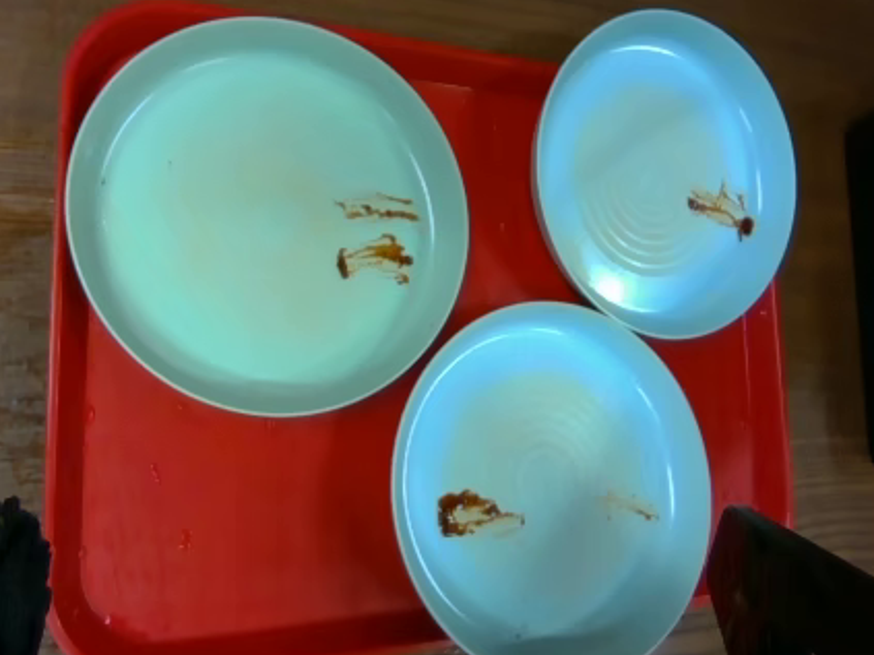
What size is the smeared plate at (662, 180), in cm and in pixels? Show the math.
Real size ≈ 18.3 cm
Edge pixels: (665, 11), (665, 337)
Size in pixels = 337 - 11 = 326 px
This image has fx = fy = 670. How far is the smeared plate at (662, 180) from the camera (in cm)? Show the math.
Depth = focal length × real size / size in pixels = 670 × 18.3 / 326 = 37.6 cm
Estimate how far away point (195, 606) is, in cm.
28.6
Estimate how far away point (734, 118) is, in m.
0.407
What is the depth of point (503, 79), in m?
0.366
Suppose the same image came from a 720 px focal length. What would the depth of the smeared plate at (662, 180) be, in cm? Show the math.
Depth = focal length × real size / size in pixels = 720 × 18.3 / 326 = 40.4 cm
